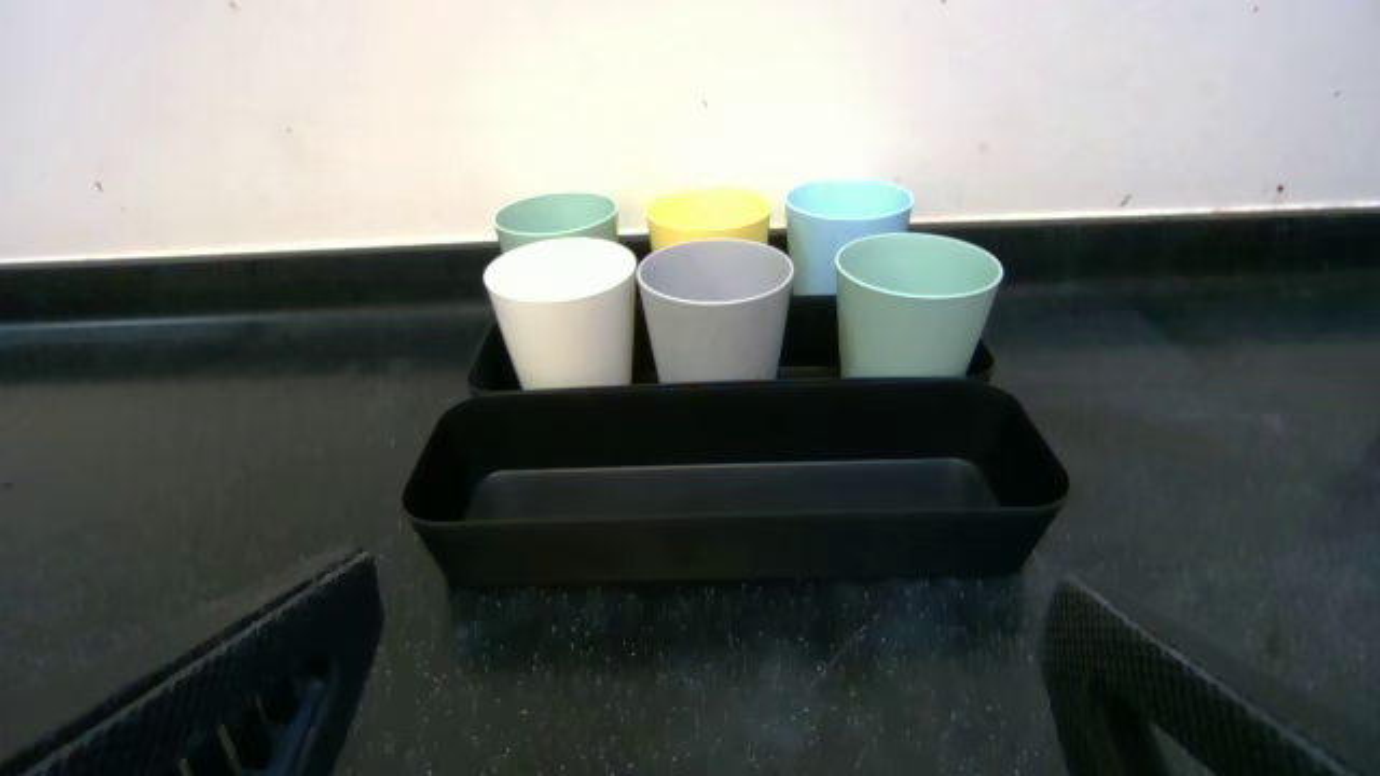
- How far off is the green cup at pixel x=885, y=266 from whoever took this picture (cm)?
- 36.0 cm
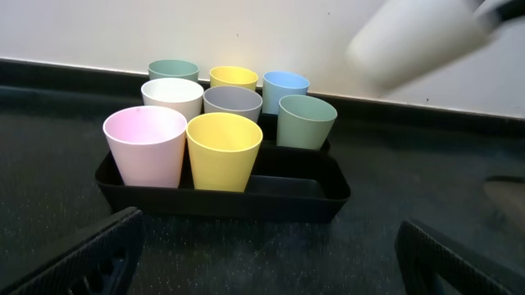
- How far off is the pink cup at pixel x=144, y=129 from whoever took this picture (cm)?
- 27.9 cm
